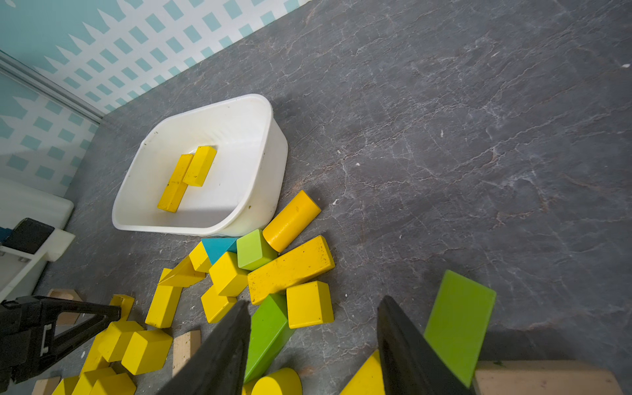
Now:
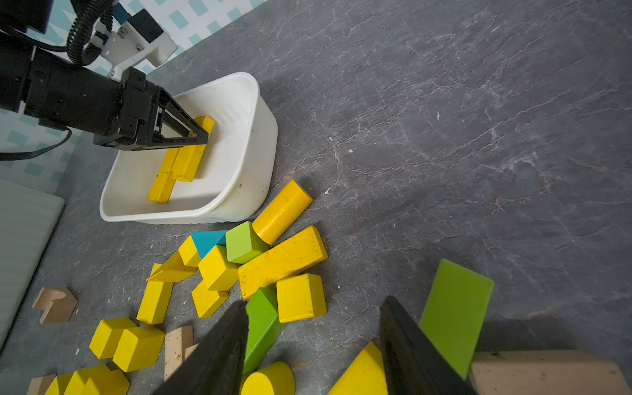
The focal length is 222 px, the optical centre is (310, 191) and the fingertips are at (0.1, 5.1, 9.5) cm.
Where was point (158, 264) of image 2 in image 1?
[168, 269]
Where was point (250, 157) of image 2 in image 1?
[261, 179]
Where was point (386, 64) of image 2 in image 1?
[392, 83]
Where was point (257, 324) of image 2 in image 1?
[267, 329]
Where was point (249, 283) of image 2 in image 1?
[258, 290]
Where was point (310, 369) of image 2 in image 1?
[318, 375]
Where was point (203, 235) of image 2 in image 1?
[214, 242]
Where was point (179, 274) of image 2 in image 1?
[189, 279]
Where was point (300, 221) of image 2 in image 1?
[308, 230]
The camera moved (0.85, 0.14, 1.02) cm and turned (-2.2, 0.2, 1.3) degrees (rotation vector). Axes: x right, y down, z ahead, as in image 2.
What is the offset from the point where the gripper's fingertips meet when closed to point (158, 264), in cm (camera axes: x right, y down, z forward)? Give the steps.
Same point in image 1: (168, 269)
Lens distortion: small
With the camera's turn undone = (168, 269) rotated by (2.2, -0.2, -1.3) degrees = (170, 263)
Parallax in x = 170 − 158 = 12 px
Pixels from centre = 170 − 310 = -140 px
Depth = (focal length × move right − pixels from centre × move ahead) ÷ parallax = (222 × 0.85 − (-140) × 1.02) ÷ 12 = (188.7 − (-142.8)) ÷ 12 = 331.5 ÷ 12 = 27.6 cm
Right of the camera ≈ -19.0 cm
Down from the camera ≈ 8.5 cm
Offset = (right, down, depth) − fingertips = (-19.0, 8.5, 27.6) − (0.1, 5.1, 9.5) = (-19.1, 3.4, 18.1) cm
Would the fingertips close on that exact spot? no
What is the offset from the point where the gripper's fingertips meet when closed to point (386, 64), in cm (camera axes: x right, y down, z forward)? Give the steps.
Same point in image 1: (392, 83)
Lens distortion: small
With the camera's turn undone = (392, 83) rotated by (2.2, -0.2, -1.3) degrees = (390, 71)
Parallax in y = 71 − 64 = 7 px, too small to triangulate
Depth by eye ≈ 25.6 cm
Right of the camera ≈ 8.8 cm
Down from the camera ≈ -13.7 cm
Offset = (right, down, depth) − fingertips = (8.8, -13.7, 25.6) − (0.1, 5.1, 9.5) = (8.7, -18.8, 16.1) cm
Would the fingertips close on that exact spot? no
